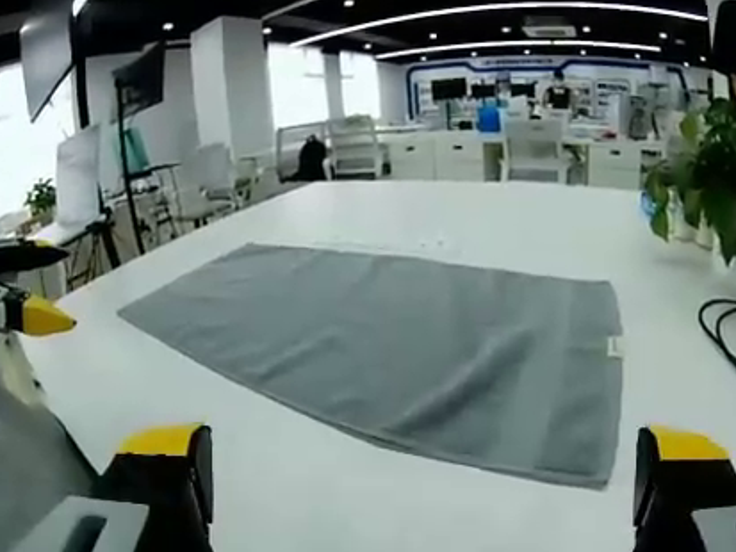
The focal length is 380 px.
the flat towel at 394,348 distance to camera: 15.7 in
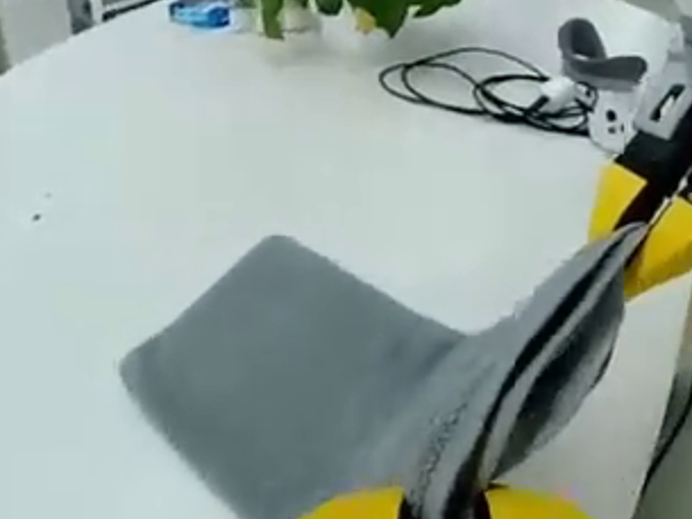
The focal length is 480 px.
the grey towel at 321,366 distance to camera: 13.1 in
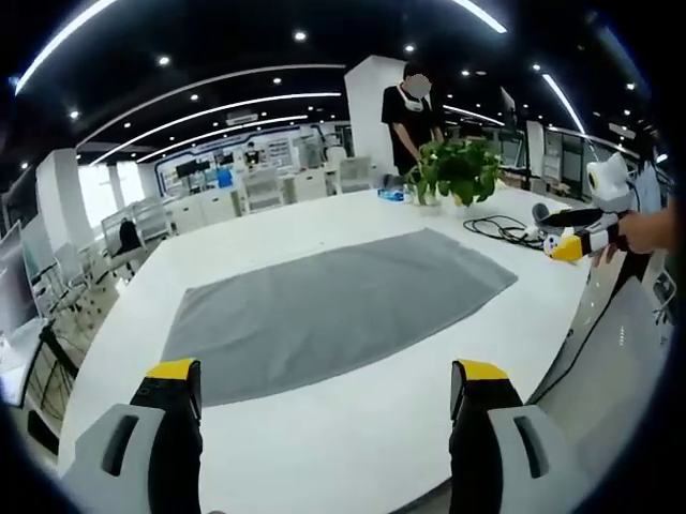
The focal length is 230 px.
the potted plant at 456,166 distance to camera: 25.5 in
